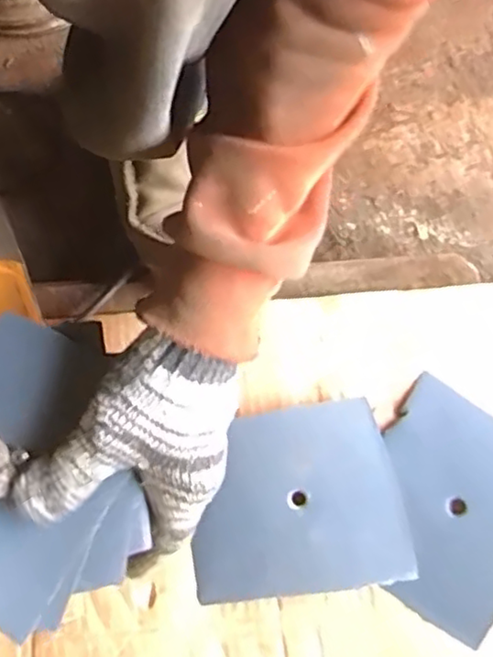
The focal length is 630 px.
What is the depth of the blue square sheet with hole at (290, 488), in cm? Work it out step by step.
Endpoints: (191, 549), (408, 521)
Real size ≈ 15.1 cm
Apparent size = sqrt((408 - 191)^2 + (549 - 521)^2) = 219 px
Depth = focal length * real size / apparent size = 630 * 15.1 / 219 = 43.4 cm
